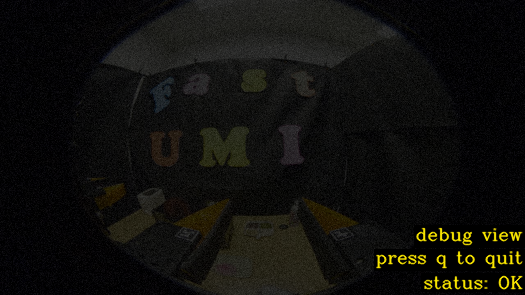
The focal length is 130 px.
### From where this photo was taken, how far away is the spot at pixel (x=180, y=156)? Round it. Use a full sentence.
The depth at the spot at pixel (x=180, y=156) is 80 cm.

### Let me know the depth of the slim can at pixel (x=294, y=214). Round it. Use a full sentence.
The z-distance from the camera to the slim can at pixel (x=294, y=214) is 64 cm.

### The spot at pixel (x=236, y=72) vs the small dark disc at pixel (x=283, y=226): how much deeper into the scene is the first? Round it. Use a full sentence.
The spot at pixel (x=236, y=72) is farther from the camera than the small dark disc at pixel (x=283, y=226) by 29 cm.

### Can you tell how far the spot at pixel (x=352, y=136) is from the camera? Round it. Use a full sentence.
From the viewpoint of this photo, the spot at pixel (x=352, y=136) is 85 cm away.

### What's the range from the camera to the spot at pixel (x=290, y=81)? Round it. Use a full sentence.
From the lens, the spot at pixel (x=290, y=81) is about 96 cm away.

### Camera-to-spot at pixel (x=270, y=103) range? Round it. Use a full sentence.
From the lens, the spot at pixel (x=270, y=103) is about 94 cm away.

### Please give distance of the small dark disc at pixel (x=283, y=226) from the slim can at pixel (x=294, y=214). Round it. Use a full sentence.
The actual distance between the small dark disc at pixel (x=283, y=226) and the slim can at pixel (x=294, y=214) is close to 11 cm.

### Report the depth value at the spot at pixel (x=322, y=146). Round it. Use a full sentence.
In this image, the depth of the spot at pixel (x=322, y=146) is roughly 94 cm.

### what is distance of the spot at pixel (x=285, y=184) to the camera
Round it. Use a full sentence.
The depth at the spot at pixel (x=285, y=184) is 92 cm.

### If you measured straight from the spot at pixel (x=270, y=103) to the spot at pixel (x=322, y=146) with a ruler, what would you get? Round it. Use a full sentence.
The distance separating the spot at pixel (x=270, y=103) and the spot at pixel (x=322, y=146) is roughly 54 cm.

